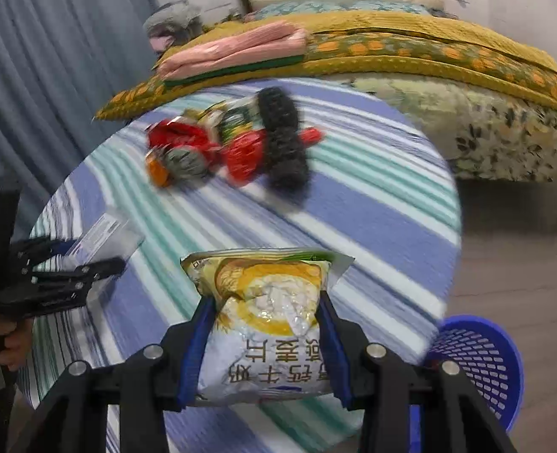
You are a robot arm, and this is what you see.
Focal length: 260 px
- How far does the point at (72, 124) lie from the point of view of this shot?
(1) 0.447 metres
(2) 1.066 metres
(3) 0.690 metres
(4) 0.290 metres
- 2
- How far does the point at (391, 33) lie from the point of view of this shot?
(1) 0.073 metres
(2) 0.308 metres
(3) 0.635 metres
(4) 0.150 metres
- 3
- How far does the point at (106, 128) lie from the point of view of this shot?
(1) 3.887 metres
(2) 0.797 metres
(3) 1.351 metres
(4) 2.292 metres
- 3
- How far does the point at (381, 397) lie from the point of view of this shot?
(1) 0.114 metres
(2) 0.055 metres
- 2
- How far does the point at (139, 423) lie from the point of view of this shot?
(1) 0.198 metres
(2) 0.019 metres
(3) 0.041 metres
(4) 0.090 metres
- 3
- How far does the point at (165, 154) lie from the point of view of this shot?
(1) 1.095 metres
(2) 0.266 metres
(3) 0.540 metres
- 2
